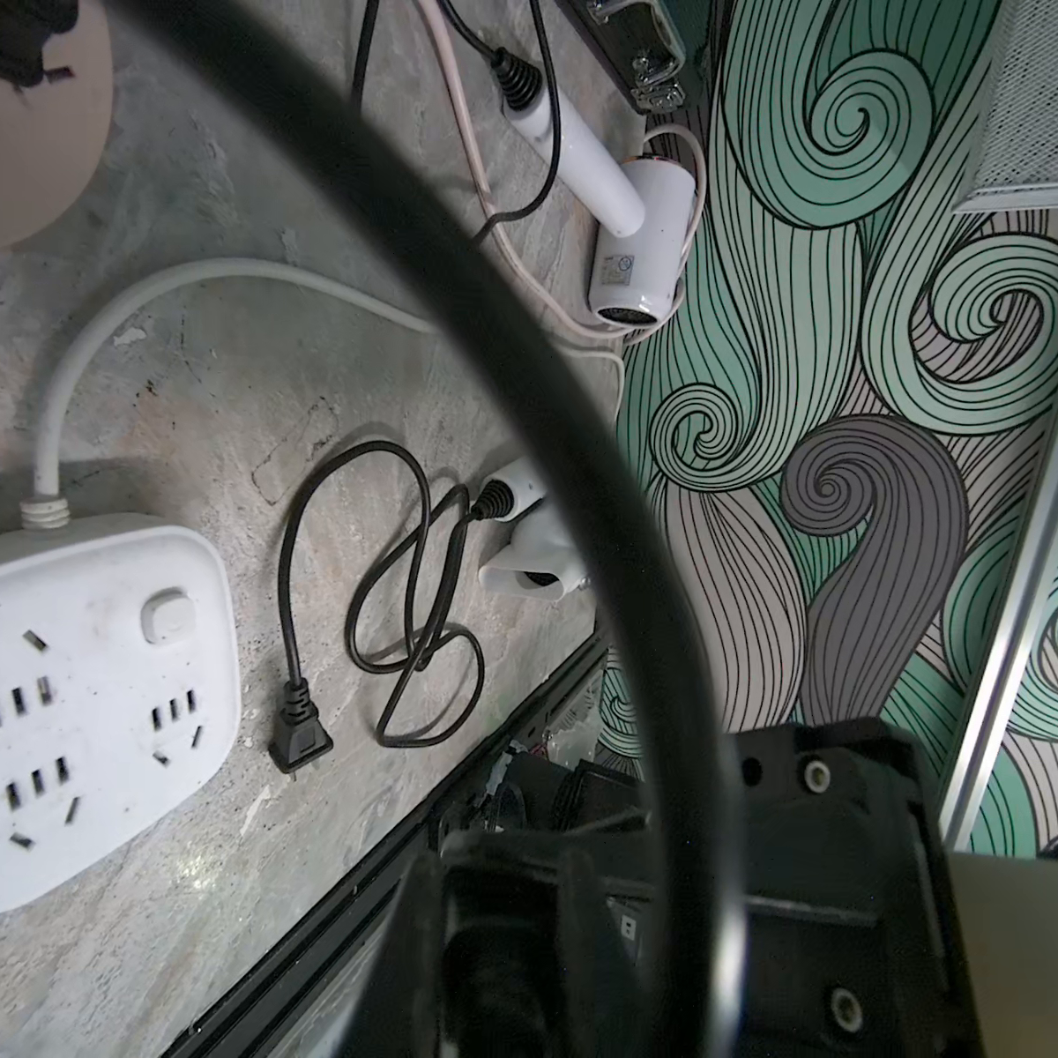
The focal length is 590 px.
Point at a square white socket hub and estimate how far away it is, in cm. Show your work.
Position in the image: (37, 663)
Edge pixels: (3, 535), (91, 863)
Apparent size = √((91 - 3)² + (863 - 535)²) = 340 px
True size ≈ 10.0 cm
Distance from the camera = focal length × true size / apparent size = 590 × 10.0 / 340 = 17.4 cm
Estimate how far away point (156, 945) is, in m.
0.251
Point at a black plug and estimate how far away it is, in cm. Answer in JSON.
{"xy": [301, 740], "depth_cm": 28.2}
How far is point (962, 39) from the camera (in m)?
0.522
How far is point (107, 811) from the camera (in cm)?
19.0
